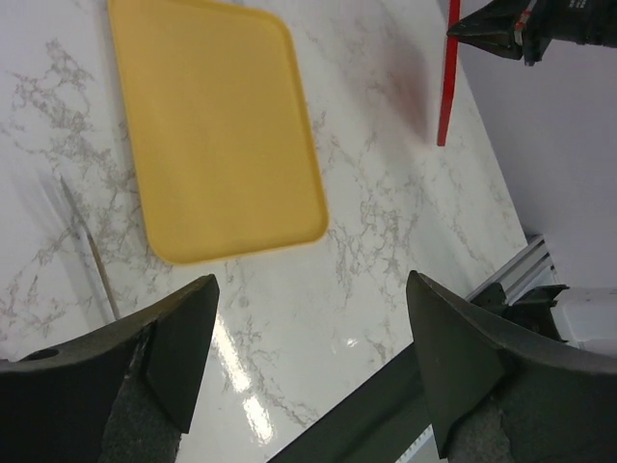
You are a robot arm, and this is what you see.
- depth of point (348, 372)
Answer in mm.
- 483 mm
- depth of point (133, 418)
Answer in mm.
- 80 mm
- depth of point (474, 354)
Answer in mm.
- 86 mm
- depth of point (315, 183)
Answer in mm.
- 495 mm
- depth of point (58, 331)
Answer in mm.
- 328 mm
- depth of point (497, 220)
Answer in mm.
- 718 mm
